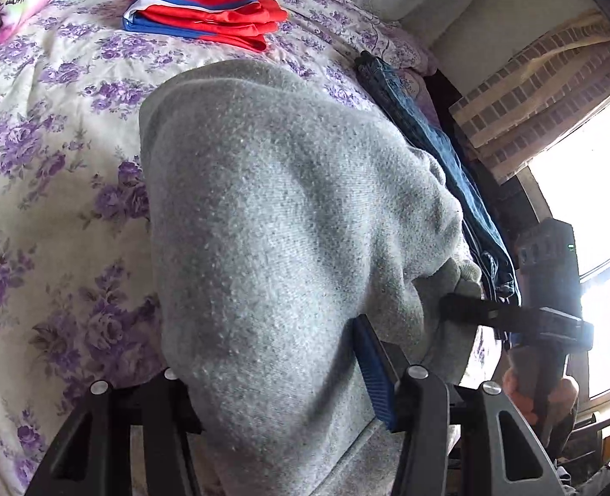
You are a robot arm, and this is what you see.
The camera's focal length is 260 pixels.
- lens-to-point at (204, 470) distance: 9.0 centimeters.
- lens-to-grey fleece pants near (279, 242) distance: 8.2 centimeters.
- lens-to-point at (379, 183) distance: 10.7 centimeters.
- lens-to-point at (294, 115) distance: 8.5 centimeters.
